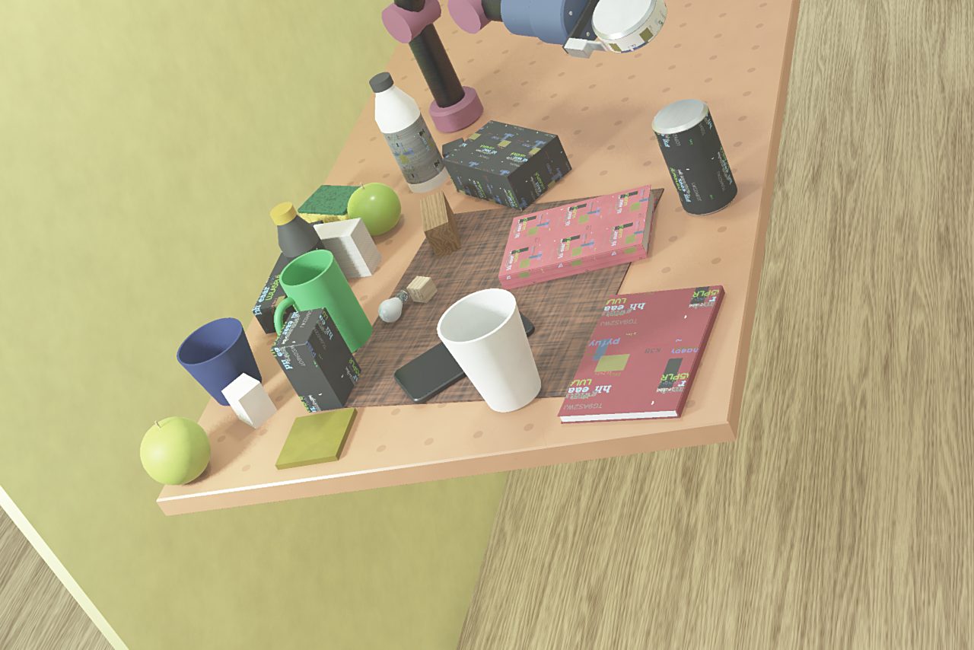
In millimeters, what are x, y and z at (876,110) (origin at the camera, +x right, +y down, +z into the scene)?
(913, -502, 3580)

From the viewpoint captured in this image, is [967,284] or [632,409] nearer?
[632,409]

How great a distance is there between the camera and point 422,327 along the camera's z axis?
180.0 cm

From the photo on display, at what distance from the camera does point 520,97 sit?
2177 millimetres

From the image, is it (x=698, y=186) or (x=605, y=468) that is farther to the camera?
(x=605, y=468)

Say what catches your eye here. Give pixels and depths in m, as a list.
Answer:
- cup (494, 353): 1.552 m
- box (350, 246): 1.924 m

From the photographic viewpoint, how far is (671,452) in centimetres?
292.6

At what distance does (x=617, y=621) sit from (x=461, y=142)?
3.228ft

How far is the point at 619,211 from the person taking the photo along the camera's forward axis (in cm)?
179.2

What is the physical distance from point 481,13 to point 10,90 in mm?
593

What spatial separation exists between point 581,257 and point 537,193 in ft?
0.678

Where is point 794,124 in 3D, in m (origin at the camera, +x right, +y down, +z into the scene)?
(0.738, -0.482, 3.675)

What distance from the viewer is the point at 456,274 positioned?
1864mm

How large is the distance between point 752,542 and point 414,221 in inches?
39.27

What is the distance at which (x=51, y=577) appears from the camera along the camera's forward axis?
340.7cm

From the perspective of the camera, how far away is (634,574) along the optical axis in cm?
271.2

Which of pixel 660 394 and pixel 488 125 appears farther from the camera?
pixel 488 125

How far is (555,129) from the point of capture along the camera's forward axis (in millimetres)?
2062
